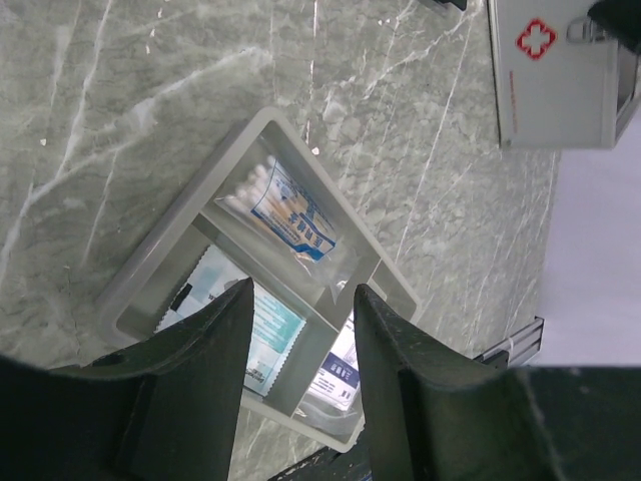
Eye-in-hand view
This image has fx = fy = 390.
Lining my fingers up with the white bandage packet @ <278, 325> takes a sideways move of 2.3 centimeters to the left.
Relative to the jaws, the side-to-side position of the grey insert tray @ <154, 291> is 8.5 centimeters to the left.
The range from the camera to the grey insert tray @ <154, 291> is 21.6 centimeters.
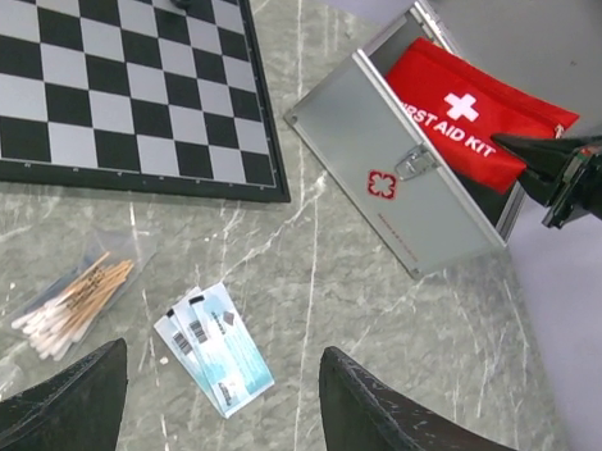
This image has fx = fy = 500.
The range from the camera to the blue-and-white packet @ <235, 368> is 43.4 centimeters.
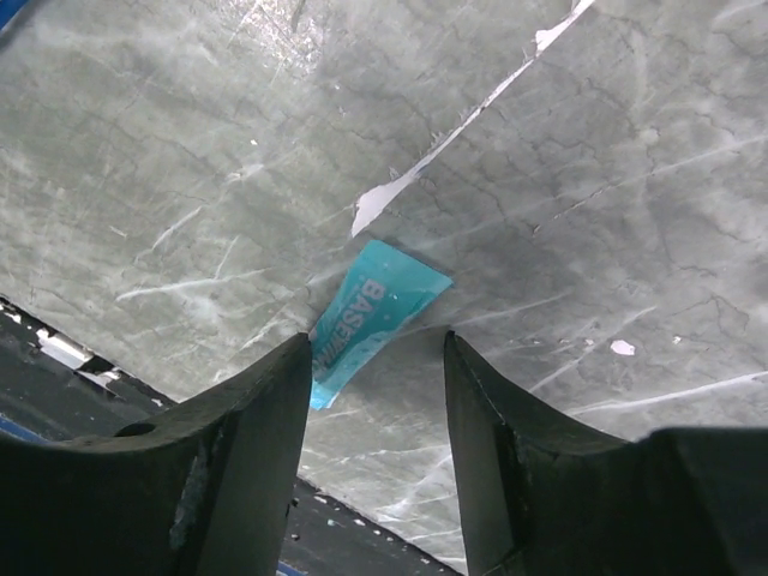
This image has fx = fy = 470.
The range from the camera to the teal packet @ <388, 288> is 13.4 centimeters.
